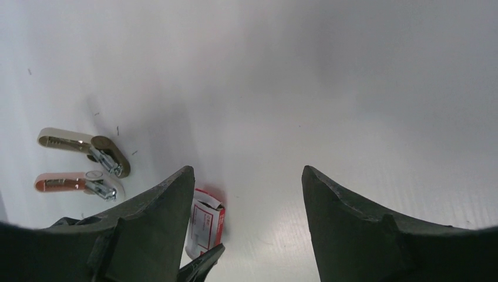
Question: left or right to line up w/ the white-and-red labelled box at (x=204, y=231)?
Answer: left

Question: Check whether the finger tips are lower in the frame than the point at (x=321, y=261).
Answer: no

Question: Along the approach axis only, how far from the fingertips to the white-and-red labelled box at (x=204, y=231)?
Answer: 0.8 centimeters

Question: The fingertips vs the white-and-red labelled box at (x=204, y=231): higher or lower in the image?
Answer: higher

